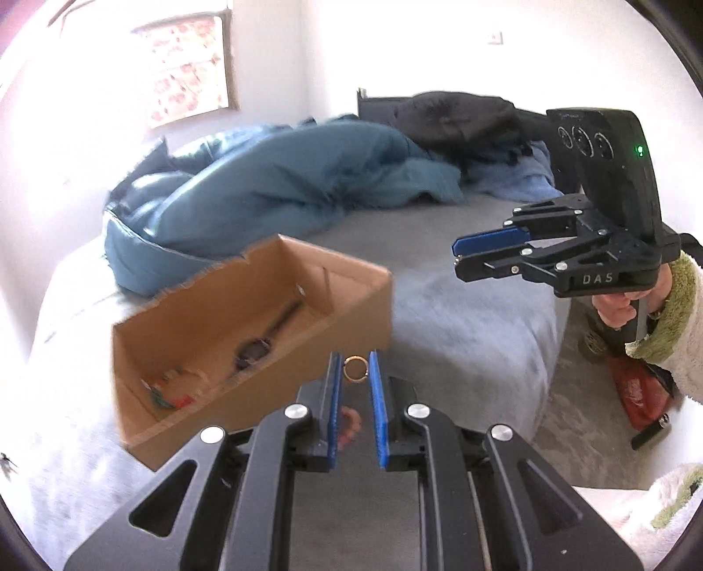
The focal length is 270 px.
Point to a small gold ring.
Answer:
(355, 368)

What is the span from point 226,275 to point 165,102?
189.4 cm

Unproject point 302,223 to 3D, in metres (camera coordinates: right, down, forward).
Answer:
(-0.127, -0.185, 0.663)

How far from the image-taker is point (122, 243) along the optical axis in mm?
457

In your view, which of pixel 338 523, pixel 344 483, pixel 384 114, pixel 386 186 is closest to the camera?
pixel 338 523

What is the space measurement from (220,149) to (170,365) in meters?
0.648

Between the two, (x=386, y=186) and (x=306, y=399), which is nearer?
(x=306, y=399)

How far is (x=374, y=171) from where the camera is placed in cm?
80.3

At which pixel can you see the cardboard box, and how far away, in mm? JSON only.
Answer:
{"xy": [360, 302], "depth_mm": 249}

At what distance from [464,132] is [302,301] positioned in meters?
0.852

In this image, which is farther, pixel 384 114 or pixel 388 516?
pixel 384 114

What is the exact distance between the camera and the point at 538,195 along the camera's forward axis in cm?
79.3

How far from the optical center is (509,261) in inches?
5.68

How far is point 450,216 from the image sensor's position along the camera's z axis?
73.3 centimetres

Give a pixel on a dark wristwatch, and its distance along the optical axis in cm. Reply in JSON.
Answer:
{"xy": [254, 351], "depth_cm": 33.4}

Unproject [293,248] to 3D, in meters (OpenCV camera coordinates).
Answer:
(-0.088, -0.070, 0.393)

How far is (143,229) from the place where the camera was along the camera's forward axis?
1.665 feet

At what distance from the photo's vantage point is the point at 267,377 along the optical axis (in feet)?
0.629

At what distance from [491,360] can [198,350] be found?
40.8 centimetres

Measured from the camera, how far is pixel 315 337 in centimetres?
21.7
